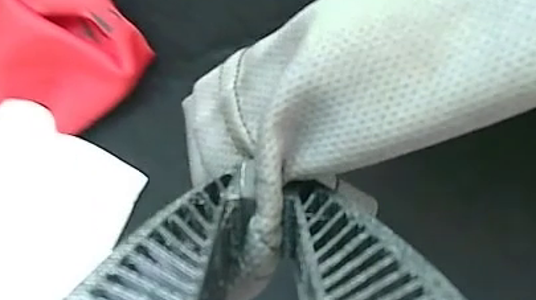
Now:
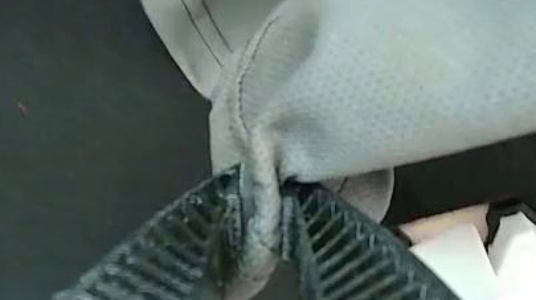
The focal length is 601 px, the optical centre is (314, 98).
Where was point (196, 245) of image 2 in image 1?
on the gripper
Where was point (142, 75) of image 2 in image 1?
hidden
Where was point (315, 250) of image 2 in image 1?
on the gripper
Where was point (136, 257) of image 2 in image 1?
on the gripper
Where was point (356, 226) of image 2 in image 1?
on the gripper
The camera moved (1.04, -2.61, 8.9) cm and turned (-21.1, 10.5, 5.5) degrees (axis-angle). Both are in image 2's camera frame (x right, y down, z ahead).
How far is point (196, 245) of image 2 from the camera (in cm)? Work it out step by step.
In image 1: it moves with the camera, so can't triangulate
Depth ≈ 10.6 cm
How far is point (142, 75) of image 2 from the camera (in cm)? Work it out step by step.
In image 1: hidden, so can't triangulate
Depth ≈ 24.3 cm
